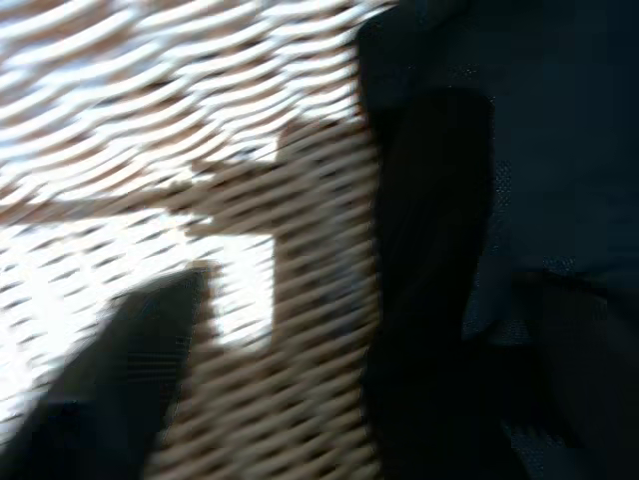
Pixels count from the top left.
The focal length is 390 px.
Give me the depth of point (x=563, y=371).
Approximately 86 millimetres.
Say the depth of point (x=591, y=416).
Approximately 80 millimetres.
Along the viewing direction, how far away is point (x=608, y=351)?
Approximately 75 millimetres.
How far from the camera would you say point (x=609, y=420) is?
Approximately 76 millimetres.
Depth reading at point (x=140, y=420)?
Approximately 80 millimetres.
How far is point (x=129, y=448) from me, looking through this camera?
Approximately 76 millimetres.
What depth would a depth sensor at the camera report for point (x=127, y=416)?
Approximately 76 millimetres.
